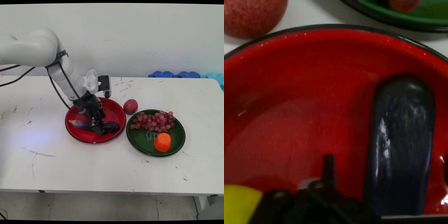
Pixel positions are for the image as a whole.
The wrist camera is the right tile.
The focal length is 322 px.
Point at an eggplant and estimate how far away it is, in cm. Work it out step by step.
Pixel: (401, 145)
Edges: (368, 143), (431, 150)
Apparent size = √((431 − 368)² + (150 − 143)²) = 63 px
Real size ≈ 3.5 cm
Depth = focal length × real size / apparent size = 322 × 3.5 / 63 = 17.9 cm
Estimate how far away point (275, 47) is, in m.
0.19
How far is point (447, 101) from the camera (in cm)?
19.9
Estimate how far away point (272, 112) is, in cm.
22.0
